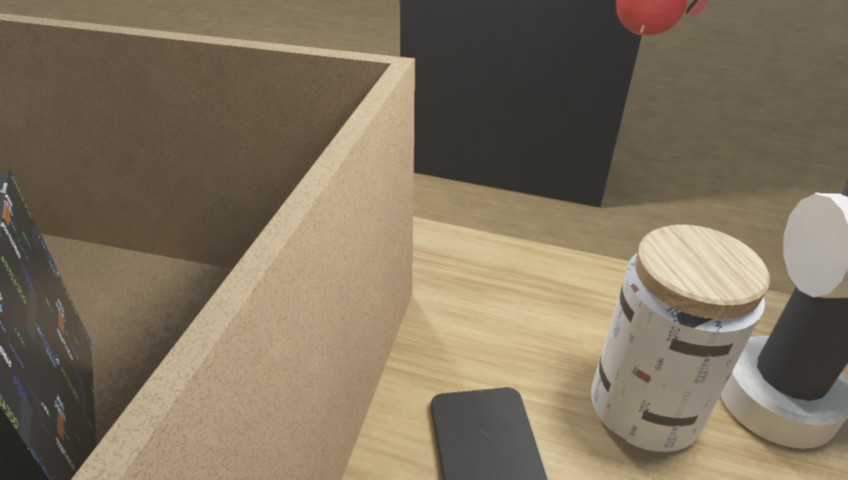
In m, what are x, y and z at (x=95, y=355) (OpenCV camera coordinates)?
(-0.262, 0.092, 0.476)

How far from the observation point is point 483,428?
42.3cm

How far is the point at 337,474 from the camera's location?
1.267 feet

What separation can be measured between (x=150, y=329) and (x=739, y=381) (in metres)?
0.463

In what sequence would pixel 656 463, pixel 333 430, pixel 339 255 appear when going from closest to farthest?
pixel 339 255 < pixel 333 430 < pixel 656 463

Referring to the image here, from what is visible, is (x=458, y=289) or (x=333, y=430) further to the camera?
(x=458, y=289)

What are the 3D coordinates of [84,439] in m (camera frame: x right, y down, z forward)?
(-0.219, 0.129, 0.385)

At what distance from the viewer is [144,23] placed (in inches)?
126.37

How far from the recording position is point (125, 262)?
567 millimetres

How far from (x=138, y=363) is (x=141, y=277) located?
10.8cm

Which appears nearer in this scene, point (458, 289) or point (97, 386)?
point (97, 386)

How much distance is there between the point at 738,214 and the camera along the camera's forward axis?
188.6 centimetres

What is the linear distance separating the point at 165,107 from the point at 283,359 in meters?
0.294

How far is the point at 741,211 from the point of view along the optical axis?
74.77 inches

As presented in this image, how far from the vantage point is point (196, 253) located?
0.561 meters

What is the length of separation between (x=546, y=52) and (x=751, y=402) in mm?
1400

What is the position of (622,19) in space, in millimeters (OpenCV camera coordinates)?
(240, -267, 723)

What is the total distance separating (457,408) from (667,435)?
0.144m

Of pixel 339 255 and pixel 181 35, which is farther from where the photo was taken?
pixel 181 35

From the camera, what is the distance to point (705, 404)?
38.6 cm

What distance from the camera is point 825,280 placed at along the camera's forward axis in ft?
1.149

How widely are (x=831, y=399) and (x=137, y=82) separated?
1.830ft

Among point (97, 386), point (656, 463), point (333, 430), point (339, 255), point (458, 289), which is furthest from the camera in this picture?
point (458, 289)
